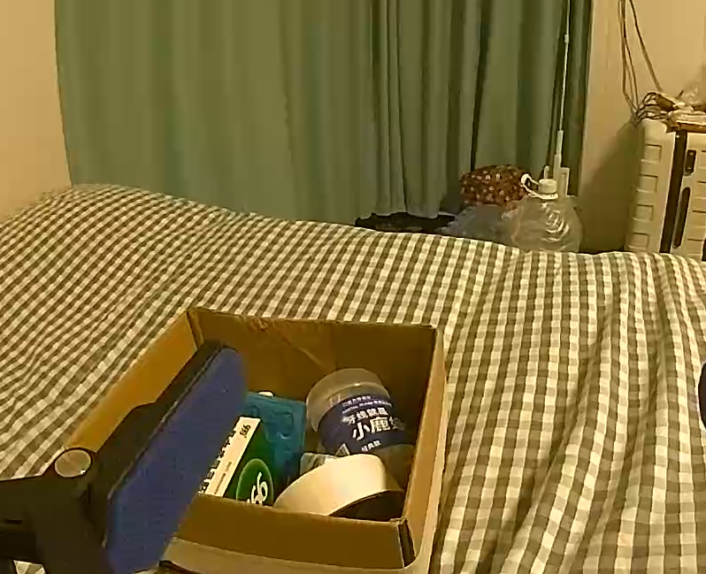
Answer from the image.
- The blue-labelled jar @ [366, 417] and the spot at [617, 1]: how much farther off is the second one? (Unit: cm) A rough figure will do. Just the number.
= 137
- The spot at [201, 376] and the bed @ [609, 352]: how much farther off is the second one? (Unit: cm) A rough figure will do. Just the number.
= 36
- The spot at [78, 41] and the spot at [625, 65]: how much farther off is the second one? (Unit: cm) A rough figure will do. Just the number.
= 88
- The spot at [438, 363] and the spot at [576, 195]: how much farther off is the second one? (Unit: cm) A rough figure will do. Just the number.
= 177
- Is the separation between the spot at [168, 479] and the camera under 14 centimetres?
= yes
